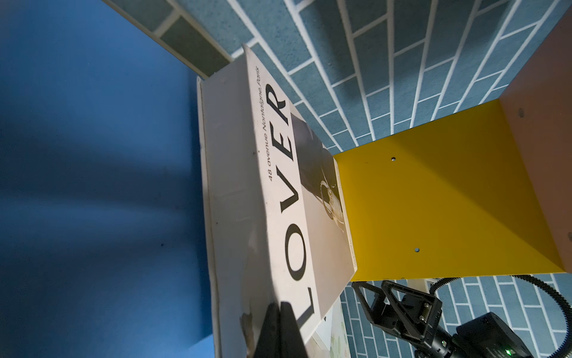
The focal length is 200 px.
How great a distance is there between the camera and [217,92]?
130mm

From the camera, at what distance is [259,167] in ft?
0.36

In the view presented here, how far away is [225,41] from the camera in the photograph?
209 millimetres

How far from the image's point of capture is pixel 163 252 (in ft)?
0.34

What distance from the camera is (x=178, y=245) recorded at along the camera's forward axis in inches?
4.39

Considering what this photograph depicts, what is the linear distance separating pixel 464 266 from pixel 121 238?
14.12 inches

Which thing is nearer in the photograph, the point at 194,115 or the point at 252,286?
the point at 252,286

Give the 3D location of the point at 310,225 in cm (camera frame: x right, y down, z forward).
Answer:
(2.6, 2.3, 16.3)

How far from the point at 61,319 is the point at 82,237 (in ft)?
0.09

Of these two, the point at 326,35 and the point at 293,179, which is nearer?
the point at 293,179

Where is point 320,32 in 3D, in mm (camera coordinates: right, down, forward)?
(46, -166, 219)

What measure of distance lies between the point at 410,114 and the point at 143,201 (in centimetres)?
49.5

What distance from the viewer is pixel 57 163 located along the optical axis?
0.08 metres

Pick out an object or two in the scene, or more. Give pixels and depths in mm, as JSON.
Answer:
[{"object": "shelf", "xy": [433, 201], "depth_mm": 280}, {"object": "LOVER book", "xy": [278, 186], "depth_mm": 126}]

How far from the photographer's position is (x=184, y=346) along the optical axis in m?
0.10

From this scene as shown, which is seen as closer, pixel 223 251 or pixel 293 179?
pixel 223 251

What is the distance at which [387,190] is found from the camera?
12.19 inches

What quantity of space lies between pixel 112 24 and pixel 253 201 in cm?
11.6
